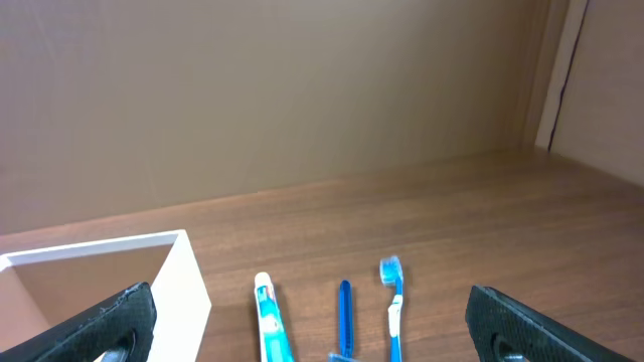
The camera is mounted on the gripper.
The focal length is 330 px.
Ignoring sideways offset, the box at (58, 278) is ahead of the fingertips along the tool axis by 0.18 m.
